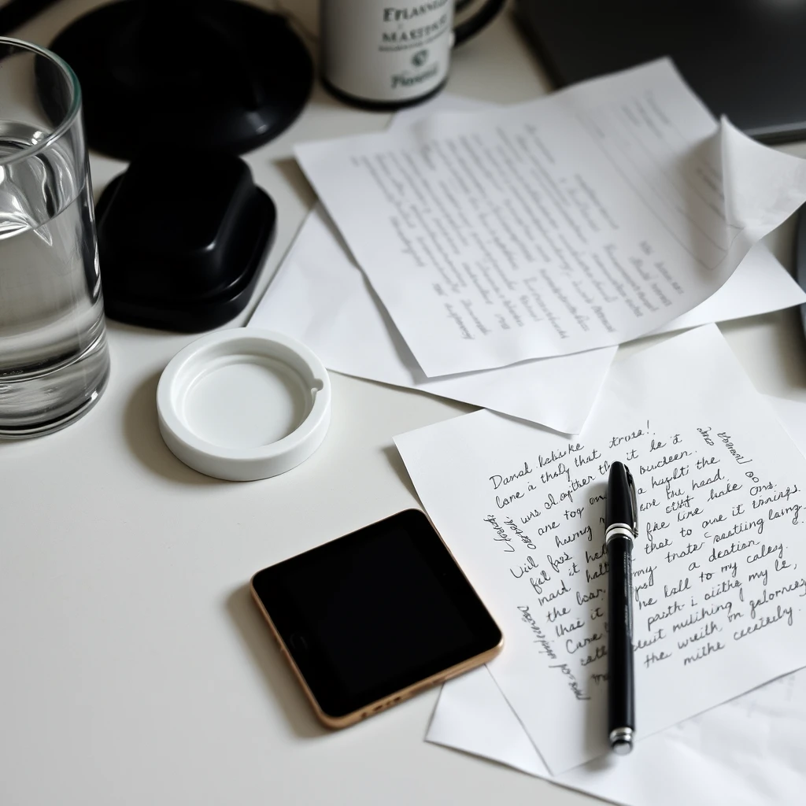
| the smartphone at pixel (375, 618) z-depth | 64.9 centimeters |
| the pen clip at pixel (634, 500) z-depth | 69.1 centimeters |
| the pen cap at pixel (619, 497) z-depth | 68.7 centimeters |
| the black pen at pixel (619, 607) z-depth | 65.5 centimeters |
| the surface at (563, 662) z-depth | 65.2 centimeters |
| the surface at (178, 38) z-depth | 84.0 centimeters |
